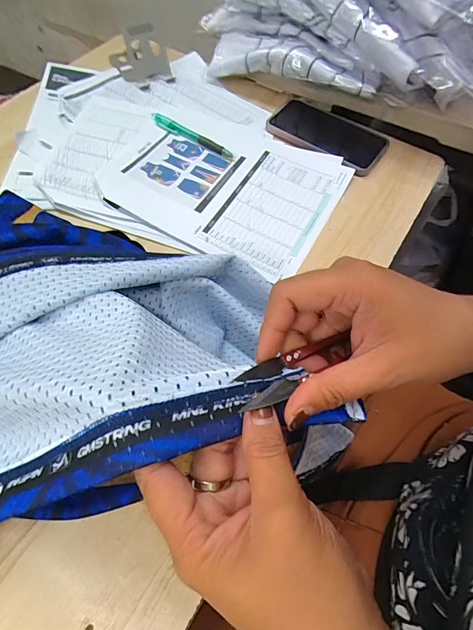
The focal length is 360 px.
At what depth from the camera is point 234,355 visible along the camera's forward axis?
0.359m

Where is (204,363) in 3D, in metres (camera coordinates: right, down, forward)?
(-0.024, 0.036, 0.265)

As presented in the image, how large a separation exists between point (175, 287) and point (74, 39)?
6.487 feet

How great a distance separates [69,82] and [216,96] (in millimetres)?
232

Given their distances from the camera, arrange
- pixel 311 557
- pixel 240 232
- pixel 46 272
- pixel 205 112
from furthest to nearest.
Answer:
pixel 205 112, pixel 240 232, pixel 46 272, pixel 311 557

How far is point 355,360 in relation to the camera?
7.02 inches

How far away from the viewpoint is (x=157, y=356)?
22.7cm

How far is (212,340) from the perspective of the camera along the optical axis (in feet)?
1.128

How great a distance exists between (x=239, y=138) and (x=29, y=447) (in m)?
0.479

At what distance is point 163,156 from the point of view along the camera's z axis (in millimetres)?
485

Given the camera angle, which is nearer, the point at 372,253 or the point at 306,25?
the point at 372,253

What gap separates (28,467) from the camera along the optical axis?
185mm

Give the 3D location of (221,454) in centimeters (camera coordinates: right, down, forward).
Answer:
(-0.8, 7.0, 17.8)

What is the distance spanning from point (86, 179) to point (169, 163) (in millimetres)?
110

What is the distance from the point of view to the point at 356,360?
0.584 feet

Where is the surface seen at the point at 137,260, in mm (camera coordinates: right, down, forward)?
(-86, -47, 309)

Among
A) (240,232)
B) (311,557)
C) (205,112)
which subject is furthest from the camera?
(205,112)

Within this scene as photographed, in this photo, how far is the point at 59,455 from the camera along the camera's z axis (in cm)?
17.5

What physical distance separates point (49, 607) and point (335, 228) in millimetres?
452

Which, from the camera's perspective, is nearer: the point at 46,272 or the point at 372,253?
the point at 46,272

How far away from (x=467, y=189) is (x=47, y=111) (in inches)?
40.37

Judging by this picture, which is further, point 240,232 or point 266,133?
point 266,133

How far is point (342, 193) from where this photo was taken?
0.464 meters
